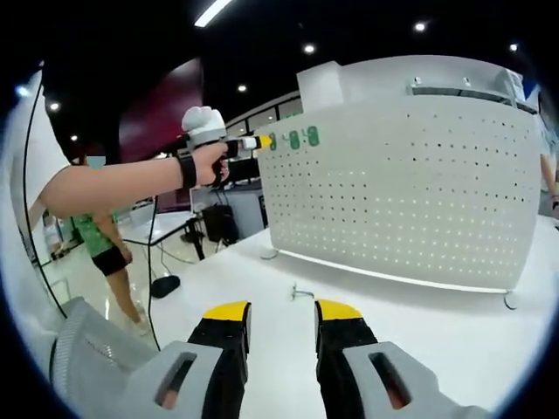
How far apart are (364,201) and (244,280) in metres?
0.34

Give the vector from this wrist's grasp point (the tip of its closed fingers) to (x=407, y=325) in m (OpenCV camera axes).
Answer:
(0.199, 0.128, 0.089)

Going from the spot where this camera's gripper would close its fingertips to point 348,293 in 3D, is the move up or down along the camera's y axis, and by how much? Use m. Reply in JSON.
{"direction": "down", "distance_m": 0.104}

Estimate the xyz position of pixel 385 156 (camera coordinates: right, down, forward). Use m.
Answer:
(0.188, -0.108, 0.287)

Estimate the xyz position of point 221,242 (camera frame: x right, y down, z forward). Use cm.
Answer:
(-91.8, 39.5, 265.7)

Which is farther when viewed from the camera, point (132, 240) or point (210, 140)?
point (132, 240)

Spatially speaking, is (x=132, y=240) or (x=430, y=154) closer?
(x=430, y=154)

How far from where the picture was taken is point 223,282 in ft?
1.45

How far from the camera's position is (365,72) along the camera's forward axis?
1.94 meters

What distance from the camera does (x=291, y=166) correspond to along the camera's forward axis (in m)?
0.44

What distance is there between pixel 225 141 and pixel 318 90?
8.992 ft

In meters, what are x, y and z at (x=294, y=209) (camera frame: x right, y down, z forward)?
(0.032, -0.016, 0.475)

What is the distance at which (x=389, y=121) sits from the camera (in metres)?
0.26

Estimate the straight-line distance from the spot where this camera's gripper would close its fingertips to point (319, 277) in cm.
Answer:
30.7

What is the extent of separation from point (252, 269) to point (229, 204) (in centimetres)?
232.7

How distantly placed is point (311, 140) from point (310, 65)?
3281 mm

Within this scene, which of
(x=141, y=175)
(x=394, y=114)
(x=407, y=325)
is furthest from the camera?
(x=394, y=114)

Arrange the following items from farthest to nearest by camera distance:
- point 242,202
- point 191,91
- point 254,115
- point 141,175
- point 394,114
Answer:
point 254,115 > point 242,202 > point 191,91 > point 394,114 > point 141,175

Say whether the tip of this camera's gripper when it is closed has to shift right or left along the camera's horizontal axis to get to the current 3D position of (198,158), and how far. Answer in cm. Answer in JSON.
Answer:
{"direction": "left", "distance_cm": 14.8}

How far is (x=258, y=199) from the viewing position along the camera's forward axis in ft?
7.61

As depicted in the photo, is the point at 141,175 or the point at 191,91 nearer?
the point at 141,175

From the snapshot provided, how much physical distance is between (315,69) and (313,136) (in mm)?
2812

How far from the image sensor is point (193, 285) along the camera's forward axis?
430 mm

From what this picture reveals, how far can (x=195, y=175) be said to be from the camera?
0.26 meters

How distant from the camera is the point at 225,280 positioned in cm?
44.8

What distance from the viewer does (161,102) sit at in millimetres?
526

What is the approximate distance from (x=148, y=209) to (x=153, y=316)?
150.13 inches
